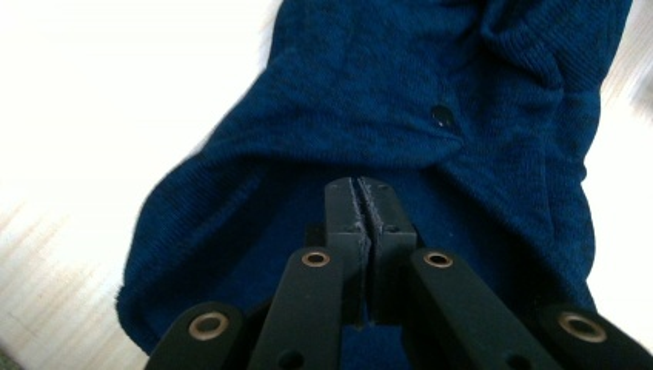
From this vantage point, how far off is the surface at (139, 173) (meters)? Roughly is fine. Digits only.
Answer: 0.18
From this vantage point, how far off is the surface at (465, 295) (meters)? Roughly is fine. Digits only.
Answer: 0.06
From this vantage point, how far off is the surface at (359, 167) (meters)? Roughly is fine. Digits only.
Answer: 0.18
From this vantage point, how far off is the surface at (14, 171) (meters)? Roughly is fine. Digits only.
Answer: 0.17
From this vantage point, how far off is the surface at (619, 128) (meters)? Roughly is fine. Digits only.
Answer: 0.20
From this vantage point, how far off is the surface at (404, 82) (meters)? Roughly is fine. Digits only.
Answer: 0.20
